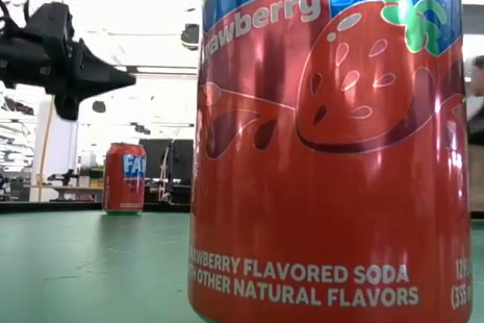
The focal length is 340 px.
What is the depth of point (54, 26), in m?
0.357
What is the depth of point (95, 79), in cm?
43.4
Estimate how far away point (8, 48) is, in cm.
39.1
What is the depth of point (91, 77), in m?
0.429
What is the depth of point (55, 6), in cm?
36.5
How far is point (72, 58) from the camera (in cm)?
41.2
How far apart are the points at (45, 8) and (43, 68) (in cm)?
7.6
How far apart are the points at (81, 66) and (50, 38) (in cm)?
8.4
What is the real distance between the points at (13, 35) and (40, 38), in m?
0.088
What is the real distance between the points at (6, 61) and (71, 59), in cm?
6.6
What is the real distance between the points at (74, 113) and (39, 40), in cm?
15.5
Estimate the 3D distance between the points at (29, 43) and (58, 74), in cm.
4.3
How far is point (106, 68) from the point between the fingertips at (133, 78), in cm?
3.6
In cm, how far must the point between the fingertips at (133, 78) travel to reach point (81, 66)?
6.4
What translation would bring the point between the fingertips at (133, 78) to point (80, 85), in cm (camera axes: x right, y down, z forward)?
-5.8, 1.7, -2.8
